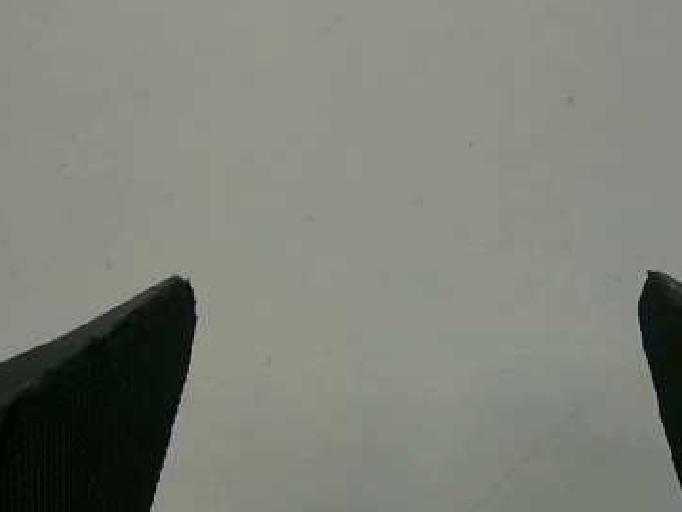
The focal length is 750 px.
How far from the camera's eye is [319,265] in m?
0.320

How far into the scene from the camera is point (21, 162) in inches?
15.40

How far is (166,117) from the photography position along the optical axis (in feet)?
1.284

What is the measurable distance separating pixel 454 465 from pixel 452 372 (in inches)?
1.36

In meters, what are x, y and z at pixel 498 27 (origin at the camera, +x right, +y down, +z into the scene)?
(0.084, -0.122, 0.386)

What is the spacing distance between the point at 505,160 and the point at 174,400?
226 mm

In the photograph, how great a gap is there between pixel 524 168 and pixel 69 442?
0.260 metres

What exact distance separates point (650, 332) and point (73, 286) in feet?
0.858

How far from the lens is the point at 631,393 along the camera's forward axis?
0.261 m

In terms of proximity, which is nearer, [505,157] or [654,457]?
[654,457]

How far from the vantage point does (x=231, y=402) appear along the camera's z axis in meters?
0.291

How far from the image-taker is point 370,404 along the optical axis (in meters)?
0.279

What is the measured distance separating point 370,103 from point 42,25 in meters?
0.222

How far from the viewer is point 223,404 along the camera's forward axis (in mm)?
292

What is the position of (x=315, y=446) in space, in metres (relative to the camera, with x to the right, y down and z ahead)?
(-0.008, 0.067, 0.274)

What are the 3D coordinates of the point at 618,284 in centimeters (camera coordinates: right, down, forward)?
(10.9, 1.1, 28.6)

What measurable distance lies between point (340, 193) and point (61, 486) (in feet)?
0.809

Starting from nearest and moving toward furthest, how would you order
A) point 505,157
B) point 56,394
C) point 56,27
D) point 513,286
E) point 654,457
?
point 56,394
point 654,457
point 513,286
point 505,157
point 56,27

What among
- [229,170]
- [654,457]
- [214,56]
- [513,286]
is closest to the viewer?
[654,457]

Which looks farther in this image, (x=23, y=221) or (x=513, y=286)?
(x=23, y=221)

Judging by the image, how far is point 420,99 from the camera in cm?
36.6

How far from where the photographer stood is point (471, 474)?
0.843 feet

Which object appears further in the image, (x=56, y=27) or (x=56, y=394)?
(x=56, y=27)
